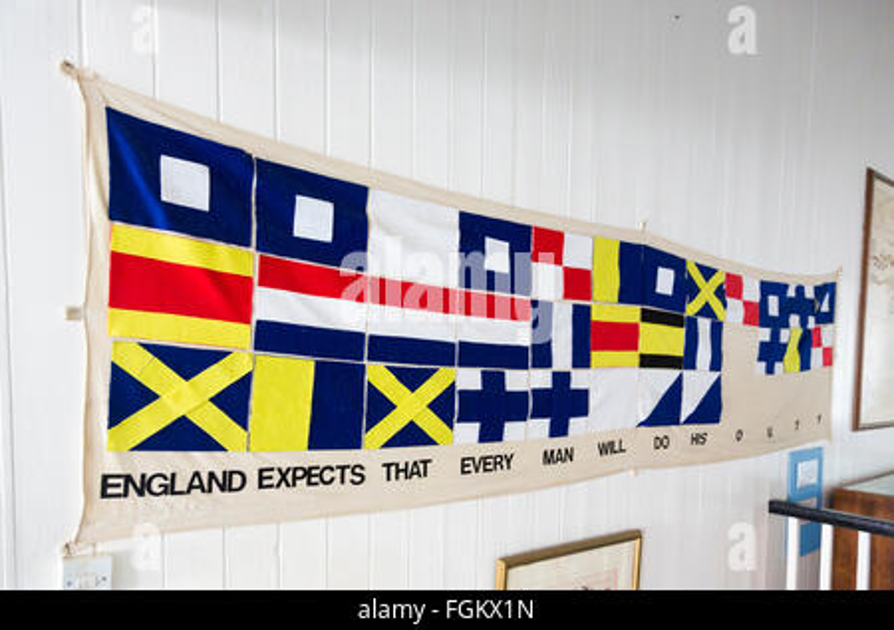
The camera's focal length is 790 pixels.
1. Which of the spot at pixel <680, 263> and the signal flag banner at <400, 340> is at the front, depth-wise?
the signal flag banner at <400, 340>
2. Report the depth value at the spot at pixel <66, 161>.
2.06 m
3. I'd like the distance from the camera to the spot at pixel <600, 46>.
3.22 m
